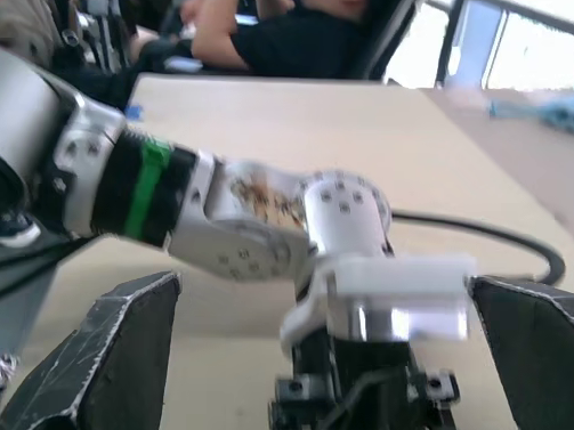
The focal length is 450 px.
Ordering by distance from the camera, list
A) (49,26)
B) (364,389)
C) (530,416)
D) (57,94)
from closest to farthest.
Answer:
(530,416)
(364,389)
(57,94)
(49,26)

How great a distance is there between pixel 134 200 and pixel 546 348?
0.190m

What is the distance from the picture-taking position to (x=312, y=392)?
0.532 feet

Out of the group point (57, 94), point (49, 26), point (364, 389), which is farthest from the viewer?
point (49, 26)

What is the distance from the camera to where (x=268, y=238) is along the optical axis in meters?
0.233

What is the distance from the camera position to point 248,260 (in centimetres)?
24.0

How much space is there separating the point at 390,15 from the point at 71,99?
0.881 meters

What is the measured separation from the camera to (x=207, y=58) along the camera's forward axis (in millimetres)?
1020

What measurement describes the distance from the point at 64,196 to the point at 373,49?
90.1 cm

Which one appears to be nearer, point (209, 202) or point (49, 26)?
point (209, 202)

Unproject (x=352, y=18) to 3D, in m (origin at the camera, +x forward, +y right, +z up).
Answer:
(0.986, 0.142, 0.425)

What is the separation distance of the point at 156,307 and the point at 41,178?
151 millimetres

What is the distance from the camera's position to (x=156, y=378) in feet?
0.286

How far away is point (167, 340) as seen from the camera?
9.8cm

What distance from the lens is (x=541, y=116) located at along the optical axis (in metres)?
0.600

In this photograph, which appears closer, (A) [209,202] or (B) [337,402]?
(B) [337,402]

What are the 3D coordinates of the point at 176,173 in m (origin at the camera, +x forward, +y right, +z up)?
(0.225, -0.054, 0.020)

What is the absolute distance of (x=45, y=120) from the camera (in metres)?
0.208

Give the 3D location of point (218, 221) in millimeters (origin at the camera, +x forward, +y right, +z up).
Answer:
(226, -34, -4)

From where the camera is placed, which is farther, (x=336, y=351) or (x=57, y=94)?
(x=57, y=94)

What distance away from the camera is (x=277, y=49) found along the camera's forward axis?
972mm

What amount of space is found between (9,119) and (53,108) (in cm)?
2.2

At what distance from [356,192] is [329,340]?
0.091 m
